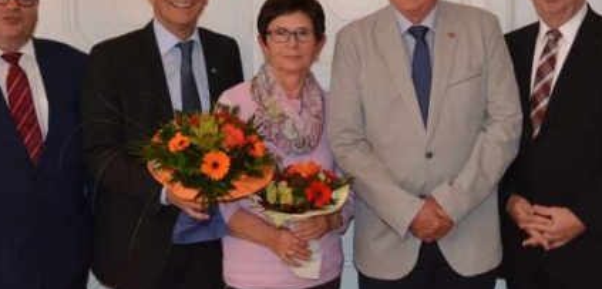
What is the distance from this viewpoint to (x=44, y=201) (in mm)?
2420

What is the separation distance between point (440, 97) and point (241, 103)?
2.15 feet

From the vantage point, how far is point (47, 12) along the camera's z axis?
339 centimetres

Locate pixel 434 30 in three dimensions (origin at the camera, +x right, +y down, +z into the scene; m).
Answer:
(0.46, -0.39, 2.36)

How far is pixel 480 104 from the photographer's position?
2.30 meters

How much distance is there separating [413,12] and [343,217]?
0.74 metres

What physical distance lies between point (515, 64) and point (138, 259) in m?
1.45

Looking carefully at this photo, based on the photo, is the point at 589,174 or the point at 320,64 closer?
the point at 589,174

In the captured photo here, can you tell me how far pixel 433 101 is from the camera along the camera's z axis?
89.7 inches

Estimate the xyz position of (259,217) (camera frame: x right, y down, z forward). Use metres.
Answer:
(-0.13, 0.24, 2.33)

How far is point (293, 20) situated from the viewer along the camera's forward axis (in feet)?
7.48

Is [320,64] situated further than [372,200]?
Yes

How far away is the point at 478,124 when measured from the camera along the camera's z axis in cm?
231

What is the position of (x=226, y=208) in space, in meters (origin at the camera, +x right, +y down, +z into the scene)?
(-0.24, 0.21, 2.34)

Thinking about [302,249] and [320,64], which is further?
[320,64]

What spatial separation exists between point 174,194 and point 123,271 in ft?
1.35

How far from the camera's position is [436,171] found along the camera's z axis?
2.27 m

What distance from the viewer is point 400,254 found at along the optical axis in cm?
231

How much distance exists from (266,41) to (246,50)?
37.8 inches

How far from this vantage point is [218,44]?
264 cm

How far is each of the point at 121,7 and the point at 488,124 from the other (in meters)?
1.91
